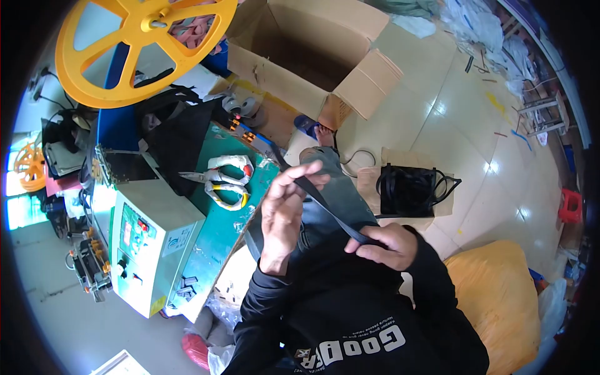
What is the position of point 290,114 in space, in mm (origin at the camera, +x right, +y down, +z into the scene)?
(-73, -466, 1081)

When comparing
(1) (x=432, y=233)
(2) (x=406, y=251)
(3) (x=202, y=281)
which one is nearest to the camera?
(2) (x=406, y=251)

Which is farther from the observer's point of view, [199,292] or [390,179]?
[390,179]

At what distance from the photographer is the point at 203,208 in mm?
404

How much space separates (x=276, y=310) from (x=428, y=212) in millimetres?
780

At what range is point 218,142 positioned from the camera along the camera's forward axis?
0.381m

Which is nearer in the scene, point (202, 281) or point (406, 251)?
point (406, 251)

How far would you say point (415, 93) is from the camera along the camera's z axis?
2.956 feet

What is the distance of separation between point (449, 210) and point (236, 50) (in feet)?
3.641

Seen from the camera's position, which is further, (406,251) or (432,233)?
(432,233)

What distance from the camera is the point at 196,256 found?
422 mm

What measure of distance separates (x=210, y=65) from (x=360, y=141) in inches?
38.94

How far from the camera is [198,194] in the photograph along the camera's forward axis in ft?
1.334

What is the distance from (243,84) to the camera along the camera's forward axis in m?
1.070

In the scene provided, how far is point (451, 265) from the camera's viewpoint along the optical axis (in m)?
0.849

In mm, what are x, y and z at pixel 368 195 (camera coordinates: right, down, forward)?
(269, 11, 751)

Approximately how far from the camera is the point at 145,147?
1.337ft

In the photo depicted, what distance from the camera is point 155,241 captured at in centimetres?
27.8

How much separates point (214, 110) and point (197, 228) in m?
0.286

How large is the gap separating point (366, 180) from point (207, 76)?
1.050 metres

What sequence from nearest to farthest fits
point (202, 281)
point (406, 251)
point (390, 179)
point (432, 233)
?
point (406, 251) → point (202, 281) → point (390, 179) → point (432, 233)

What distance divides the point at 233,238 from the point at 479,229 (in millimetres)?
1402

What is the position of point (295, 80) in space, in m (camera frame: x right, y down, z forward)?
(-0.023, -0.351, 0.527)
